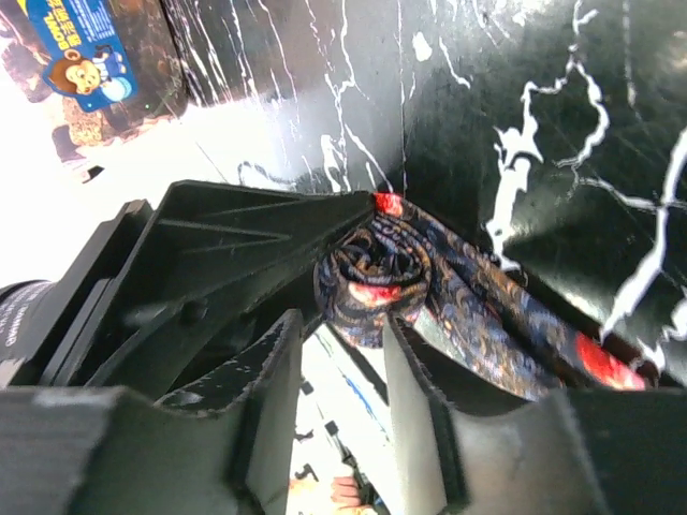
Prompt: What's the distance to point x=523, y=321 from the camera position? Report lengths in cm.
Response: 12.2

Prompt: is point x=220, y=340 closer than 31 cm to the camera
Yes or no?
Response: yes

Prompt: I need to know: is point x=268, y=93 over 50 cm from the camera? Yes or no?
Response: no

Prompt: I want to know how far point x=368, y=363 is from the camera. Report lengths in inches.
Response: 13.2

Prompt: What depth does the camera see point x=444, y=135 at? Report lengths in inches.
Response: 4.6

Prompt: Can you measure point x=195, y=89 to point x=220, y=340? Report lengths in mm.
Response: 325

